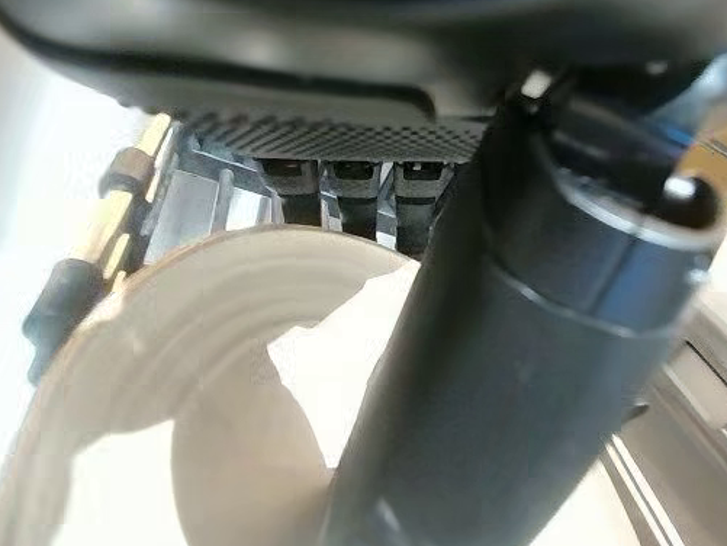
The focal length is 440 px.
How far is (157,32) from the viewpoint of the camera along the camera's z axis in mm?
51

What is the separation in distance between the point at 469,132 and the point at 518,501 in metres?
0.06

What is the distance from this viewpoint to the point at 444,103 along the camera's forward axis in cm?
6.0

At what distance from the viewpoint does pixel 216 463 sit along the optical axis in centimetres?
11.8

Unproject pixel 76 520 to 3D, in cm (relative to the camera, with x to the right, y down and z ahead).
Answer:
(-5.9, 5.2, 9.7)

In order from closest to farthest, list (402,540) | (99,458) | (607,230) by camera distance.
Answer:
1. (607,230)
2. (402,540)
3. (99,458)

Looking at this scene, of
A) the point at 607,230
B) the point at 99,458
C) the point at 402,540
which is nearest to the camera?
the point at 607,230

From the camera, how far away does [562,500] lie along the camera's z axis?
64 mm

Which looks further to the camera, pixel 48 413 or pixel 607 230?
pixel 48 413

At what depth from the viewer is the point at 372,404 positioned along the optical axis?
7.0 cm

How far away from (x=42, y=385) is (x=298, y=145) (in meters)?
0.07

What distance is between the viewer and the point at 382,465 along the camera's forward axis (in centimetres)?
6.7

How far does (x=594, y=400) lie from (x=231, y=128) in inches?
2.64

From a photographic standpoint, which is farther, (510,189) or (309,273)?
(309,273)

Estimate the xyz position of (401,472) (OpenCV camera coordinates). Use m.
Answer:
(0.006, 0.031, 0.066)

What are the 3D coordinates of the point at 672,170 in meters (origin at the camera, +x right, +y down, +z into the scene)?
(0.035, -0.012, 0.048)

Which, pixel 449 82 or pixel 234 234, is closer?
pixel 449 82

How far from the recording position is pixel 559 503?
0.212 feet

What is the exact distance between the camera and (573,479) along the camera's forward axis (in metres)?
0.06

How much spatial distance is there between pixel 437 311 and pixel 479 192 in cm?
1.6

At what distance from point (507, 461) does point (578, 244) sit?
0.03m

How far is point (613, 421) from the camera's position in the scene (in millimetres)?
56

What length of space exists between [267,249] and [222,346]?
3.0 centimetres
